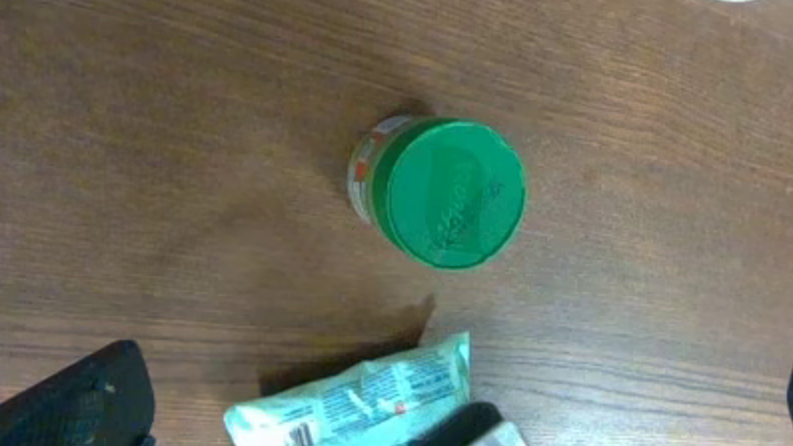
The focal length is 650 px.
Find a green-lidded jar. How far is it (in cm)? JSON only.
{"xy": [436, 165], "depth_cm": 27.7}
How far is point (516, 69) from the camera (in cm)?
37.9
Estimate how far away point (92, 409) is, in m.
0.08
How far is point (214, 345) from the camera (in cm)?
32.5
